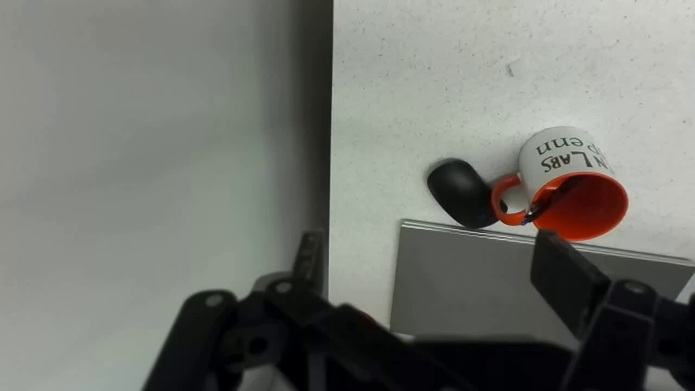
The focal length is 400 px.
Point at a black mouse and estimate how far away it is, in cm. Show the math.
Pixel: (460, 191)
Opposite edges: (445, 212), (483, 178)
Size in pixels = √((483 - 445)² + (212 - 178)²) = 51 px
Actual size ≈ 6.1 cm
Distance from the camera = focal length × actual size / size in pixels = 400 × 6.1 / 51 = 47.8 cm
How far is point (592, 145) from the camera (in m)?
0.41
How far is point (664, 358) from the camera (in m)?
0.11
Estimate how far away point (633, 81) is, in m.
0.40
